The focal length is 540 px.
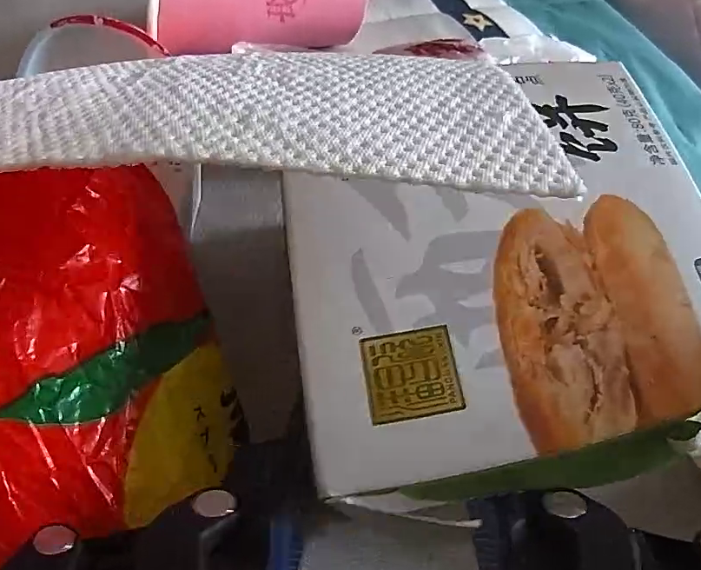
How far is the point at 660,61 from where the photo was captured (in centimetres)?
26.3

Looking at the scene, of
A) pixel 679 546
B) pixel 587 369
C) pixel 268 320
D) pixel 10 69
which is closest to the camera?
pixel 679 546

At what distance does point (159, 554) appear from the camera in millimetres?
66

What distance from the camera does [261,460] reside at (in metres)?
0.092

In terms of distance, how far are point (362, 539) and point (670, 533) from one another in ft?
0.324

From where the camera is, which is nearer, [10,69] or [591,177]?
[591,177]

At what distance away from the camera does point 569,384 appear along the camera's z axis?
8.7 cm

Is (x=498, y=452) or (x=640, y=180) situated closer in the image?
(x=498, y=452)

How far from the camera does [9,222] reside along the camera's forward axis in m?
0.090

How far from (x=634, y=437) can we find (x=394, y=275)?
54 mm

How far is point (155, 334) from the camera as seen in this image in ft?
0.327

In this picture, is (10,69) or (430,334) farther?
(10,69)

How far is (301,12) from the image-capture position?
0.185m

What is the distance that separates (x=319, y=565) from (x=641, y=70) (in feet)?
0.949

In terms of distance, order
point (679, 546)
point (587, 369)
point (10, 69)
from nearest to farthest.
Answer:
point (679, 546) → point (587, 369) → point (10, 69)

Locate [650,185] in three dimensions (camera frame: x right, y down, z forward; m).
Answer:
(0.066, -0.022, 0.103)

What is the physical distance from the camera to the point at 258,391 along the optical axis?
145 millimetres

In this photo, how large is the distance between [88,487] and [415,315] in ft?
0.223

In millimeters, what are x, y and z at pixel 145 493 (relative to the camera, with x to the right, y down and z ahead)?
(-38, 38, 89)

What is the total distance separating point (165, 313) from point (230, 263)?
0.205ft

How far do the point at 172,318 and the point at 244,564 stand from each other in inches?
2.01

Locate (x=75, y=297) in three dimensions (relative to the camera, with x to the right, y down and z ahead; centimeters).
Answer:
(-5.2, 0.3, 9.1)

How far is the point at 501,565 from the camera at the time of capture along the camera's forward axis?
0.072 metres
